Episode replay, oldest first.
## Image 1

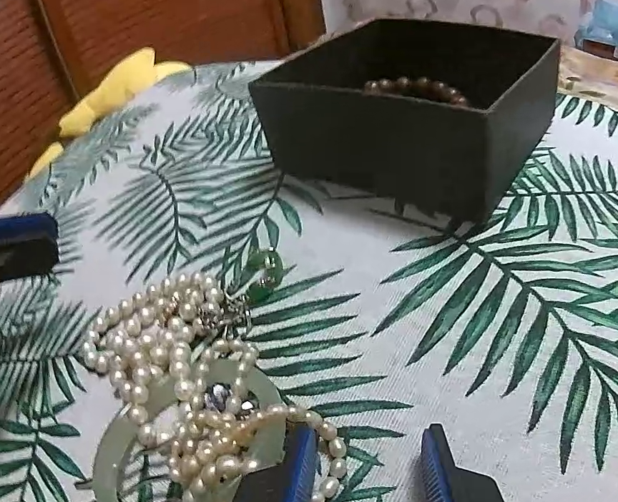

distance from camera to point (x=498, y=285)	160 millimeters
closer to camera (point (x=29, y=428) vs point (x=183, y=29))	Point (x=29, y=428)
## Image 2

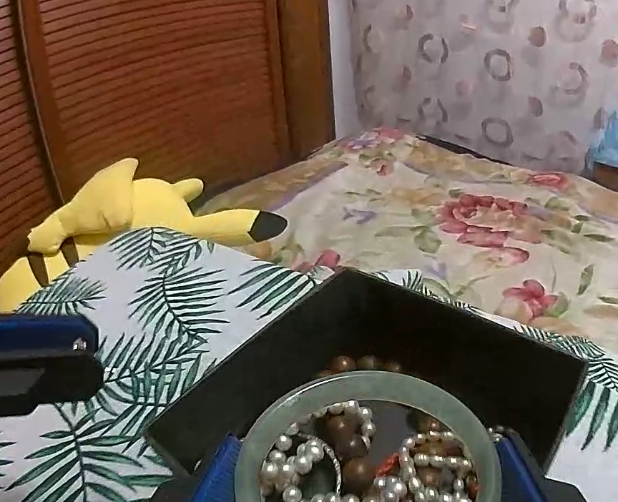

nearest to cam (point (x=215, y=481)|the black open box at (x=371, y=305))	Point (x=215, y=481)
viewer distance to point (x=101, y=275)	375 millimeters
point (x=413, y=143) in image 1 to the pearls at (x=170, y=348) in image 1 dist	130 millimeters
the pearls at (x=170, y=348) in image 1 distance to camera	171 millimeters
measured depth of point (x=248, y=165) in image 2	1293 millimeters
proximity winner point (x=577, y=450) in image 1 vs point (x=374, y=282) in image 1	Point (x=577, y=450) in image 1
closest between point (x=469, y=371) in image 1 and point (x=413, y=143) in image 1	Point (x=469, y=371) in image 1
